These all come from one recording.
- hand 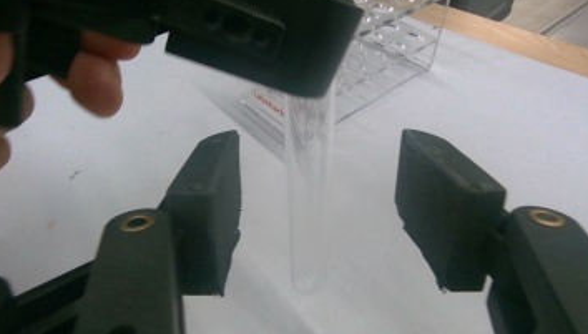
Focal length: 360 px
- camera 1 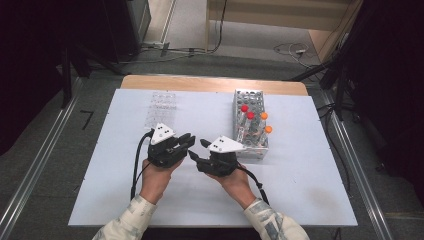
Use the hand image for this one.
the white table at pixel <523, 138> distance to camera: 26 cm
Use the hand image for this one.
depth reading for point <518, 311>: 7 cm
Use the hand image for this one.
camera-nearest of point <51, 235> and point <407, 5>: point <51, 235>
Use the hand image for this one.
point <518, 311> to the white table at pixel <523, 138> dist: 23 cm
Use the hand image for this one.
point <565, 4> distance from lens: 202 cm
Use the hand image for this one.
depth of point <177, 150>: 26 cm
